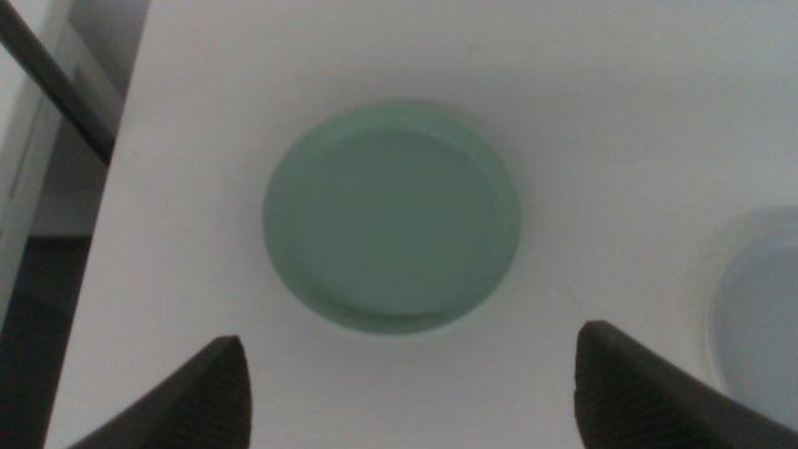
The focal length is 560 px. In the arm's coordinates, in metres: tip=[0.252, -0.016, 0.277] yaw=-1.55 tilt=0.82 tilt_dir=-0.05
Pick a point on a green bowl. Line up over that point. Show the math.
Green bowl: pixel (389, 217)
Spot straight below the gripper: below the image
Gap right in the image ≈ 0.006 m
Gap up in the image ≈ 0.163 m
Image right, in the arm's axes = (cos(yaw), sin(yaw)) = (cos(-1.55), sin(-1.55)) = (0.021, -1.000)
Image up, in the arm's axes = (-sin(yaw), cos(yaw)) = (1.000, 0.021)
Move = gap right · image right + gap up · image up = 0.006 · (0.021, -1.000) + 0.163 · (1.000, 0.021) = (0.163, -0.003) m
New position = tip + move = (0.252, -0.016) + (0.163, -0.003) = (0.415, -0.019) m
Distance to move = √(0.163² + (-0.003)²) = 0.163 m
Lined up to begin with (within 0.02 m)? 0.163 ≥ 0.02, so no
